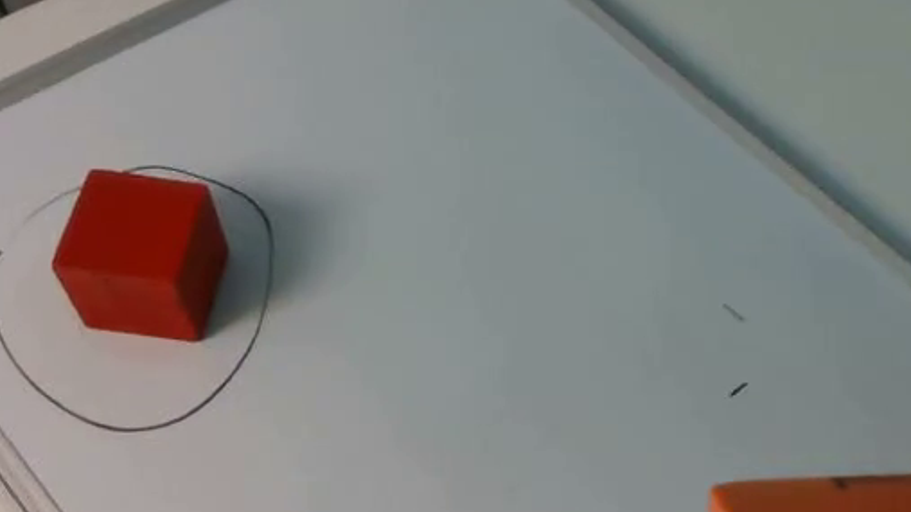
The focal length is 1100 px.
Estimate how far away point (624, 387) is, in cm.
49.3
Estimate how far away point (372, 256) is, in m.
0.52
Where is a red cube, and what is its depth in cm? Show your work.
Position in the image: (139, 259)
Opposite edges: (61, 243), (223, 266)
Size in the image = √((223 − 61)² + (266 − 243)²) = 164 px
Physical size ≈ 6.8 cm
Depth = focal length × physical size ÷ size in the image = 1100 × 6.8 ÷ 164 = 45.6 cm
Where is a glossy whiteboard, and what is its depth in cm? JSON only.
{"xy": [563, 309], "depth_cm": 51.2}
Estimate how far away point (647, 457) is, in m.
0.48
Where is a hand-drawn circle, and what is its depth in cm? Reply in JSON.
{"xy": [142, 349], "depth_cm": 48.0}
